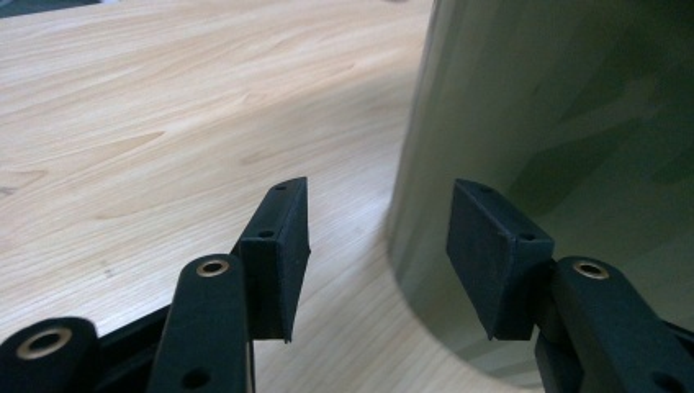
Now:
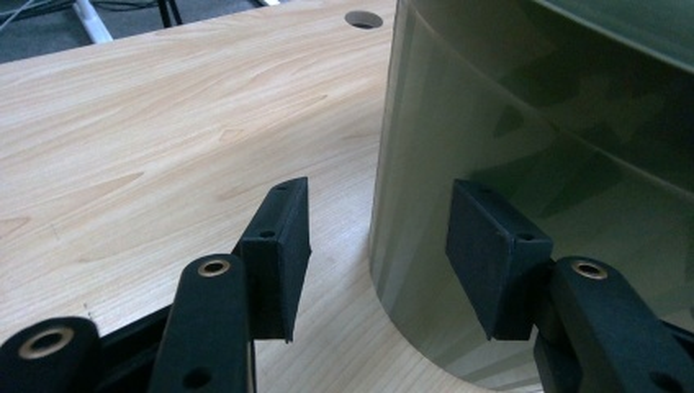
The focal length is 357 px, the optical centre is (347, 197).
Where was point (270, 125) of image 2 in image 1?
[296, 91]
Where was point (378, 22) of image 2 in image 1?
out of view
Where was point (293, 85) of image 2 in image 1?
[320, 53]
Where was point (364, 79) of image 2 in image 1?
[393, 50]
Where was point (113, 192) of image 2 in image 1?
[133, 150]
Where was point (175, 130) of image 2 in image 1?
[198, 91]
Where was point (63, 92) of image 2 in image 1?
[81, 47]
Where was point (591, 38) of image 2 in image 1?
moved
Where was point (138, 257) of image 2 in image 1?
[158, 217]
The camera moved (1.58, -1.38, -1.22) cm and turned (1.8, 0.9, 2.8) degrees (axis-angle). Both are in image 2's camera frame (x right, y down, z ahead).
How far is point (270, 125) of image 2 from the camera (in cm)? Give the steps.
In image 1: (296, 91)
Lens distortion: small
Corrected for the turn = (296, 91) rotated by (-1.8, -0.9, -2.8) degrees = (286, 106)
Parallax in y = 106 - 125 = -19 px
Pixels from centre = 106 - 197 = -91 px
Depth = (focal length × move down - pixels from centre × move ahead) / parallax = (357 × (-1.38) - (-91) × (-1.22)) / (-19) = (-492.66 - 111.02) / (-19) = -603.68 / (-19) = 31.8 cm
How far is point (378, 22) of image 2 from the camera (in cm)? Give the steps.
In image 1: out of view, so can't triangulate
Estimated depth ≈ 45.7 cm
